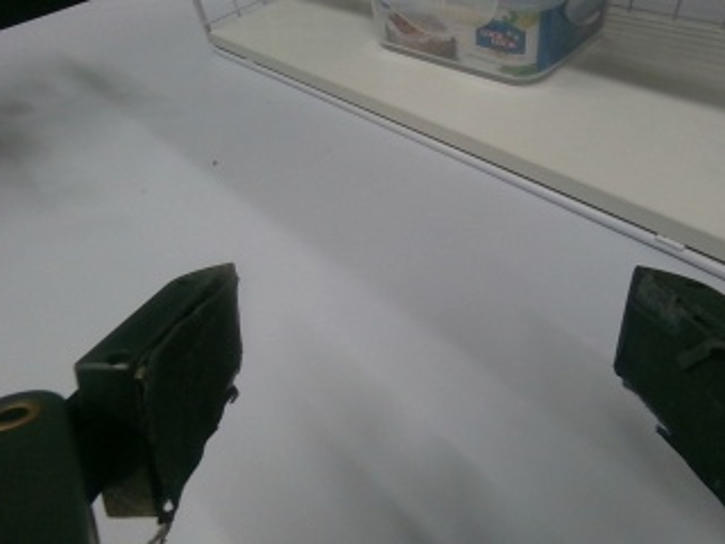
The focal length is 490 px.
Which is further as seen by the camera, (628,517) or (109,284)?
(109,284)

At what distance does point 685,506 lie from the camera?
122mm

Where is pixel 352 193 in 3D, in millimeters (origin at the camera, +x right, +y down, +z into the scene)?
(-5, -36, 230)

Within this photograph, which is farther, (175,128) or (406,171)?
(175,128)

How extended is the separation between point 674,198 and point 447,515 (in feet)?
0.45

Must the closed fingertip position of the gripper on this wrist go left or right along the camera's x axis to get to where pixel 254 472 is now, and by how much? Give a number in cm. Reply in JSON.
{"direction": "left", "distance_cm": 4.5}

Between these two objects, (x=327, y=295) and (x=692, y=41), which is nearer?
(x=327, y=295)

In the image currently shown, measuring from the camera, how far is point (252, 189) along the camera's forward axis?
0.802 feet

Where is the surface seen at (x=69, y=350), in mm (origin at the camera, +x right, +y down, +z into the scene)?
(-112, 30, 191)

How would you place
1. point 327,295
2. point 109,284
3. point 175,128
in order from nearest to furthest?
point 327,295 → point 109,284 → point 175,128

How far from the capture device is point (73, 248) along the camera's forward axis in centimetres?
23.4

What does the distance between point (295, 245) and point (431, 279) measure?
0.202 ft

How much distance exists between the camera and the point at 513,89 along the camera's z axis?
24.4cm

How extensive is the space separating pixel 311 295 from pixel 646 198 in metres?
0.13

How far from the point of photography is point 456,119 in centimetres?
23.5

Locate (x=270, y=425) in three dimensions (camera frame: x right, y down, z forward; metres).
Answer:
(-0.029, 0.048, 0.157)

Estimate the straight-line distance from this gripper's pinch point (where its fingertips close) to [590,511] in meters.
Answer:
0.07

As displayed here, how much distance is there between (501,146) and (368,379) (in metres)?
0.12

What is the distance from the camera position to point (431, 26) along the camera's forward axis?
254mm

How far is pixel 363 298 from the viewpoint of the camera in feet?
0.61

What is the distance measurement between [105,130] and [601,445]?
318 mm

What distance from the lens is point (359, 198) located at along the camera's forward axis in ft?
0.75

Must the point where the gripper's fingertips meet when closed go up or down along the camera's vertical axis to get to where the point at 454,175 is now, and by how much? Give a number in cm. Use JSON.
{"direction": "up", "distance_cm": 5.1}

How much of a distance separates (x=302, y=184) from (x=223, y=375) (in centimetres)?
17.1

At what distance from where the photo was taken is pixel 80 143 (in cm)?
30.3

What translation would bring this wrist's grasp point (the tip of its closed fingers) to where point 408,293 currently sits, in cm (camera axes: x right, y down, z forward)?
(0.5, 0.2, 7.3)

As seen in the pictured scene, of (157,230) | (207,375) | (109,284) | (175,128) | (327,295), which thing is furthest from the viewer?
(175,128)
